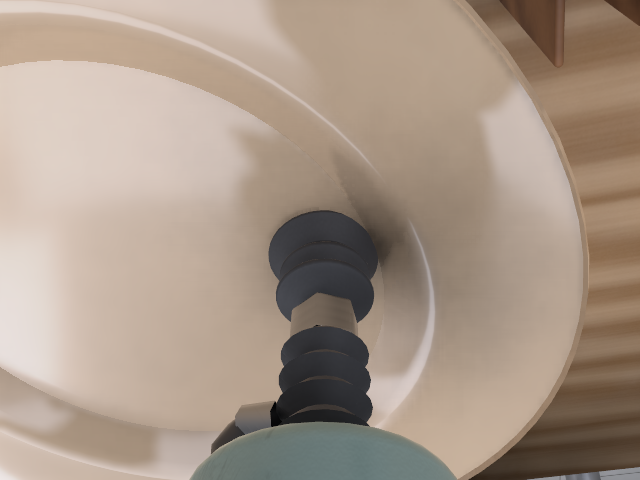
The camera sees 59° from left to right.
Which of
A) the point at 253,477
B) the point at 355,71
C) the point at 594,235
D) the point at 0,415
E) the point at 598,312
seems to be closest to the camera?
the point at 253,477

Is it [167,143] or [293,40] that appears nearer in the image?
[293,40]

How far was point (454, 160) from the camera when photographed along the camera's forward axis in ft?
0.31

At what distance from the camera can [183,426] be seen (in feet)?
0.58

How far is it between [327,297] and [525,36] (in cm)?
30.1

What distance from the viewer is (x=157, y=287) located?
13.8 cm

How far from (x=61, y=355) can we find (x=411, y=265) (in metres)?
0.10

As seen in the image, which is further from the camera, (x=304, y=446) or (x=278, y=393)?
(x=278, y=393)

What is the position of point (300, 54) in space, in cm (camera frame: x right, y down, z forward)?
(-0.3, -2.8, 8.6)

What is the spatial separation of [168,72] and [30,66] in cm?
2.6

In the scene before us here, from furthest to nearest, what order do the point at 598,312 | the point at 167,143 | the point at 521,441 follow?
the point at 521,441 → the point at 598,312 → the point at 167,143

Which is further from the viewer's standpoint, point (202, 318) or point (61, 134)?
point (202, 318)

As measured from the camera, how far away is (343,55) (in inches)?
3.35

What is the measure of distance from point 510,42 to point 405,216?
287 millimetres

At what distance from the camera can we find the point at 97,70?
0.335ft

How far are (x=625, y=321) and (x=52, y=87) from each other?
515 millimetres

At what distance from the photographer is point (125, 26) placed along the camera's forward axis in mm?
87

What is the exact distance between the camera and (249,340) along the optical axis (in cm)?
14.7

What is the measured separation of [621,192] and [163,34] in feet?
1.34

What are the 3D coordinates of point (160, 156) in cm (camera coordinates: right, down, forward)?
(-3.2, -1.7, 11.3)

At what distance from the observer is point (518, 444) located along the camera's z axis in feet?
2.02

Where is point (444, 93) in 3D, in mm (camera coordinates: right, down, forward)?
(19, -23, 87)

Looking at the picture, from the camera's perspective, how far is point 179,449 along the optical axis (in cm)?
17.7
